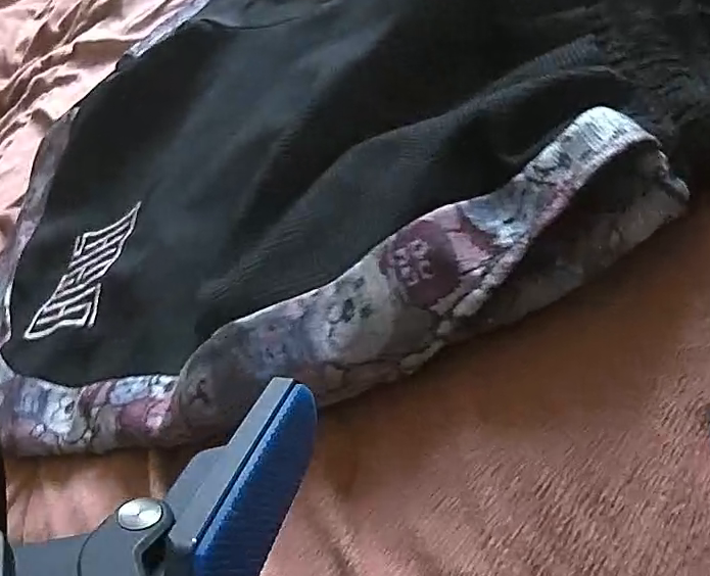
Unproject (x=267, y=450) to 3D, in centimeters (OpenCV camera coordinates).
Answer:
(-1.4, 2.4, 9.5)

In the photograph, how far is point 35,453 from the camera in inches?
8.99

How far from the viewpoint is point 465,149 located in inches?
6.21

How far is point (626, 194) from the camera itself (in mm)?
128

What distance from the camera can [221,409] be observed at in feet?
0.558

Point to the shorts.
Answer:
(370, 65)

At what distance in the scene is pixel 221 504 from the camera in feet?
0.271

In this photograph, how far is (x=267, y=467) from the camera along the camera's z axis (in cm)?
9.4

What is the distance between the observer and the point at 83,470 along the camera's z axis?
0.210 meters

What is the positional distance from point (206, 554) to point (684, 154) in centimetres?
12.8

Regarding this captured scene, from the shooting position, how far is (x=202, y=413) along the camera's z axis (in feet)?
0.566

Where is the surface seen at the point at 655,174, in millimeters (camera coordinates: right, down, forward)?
(63, -24, 125)
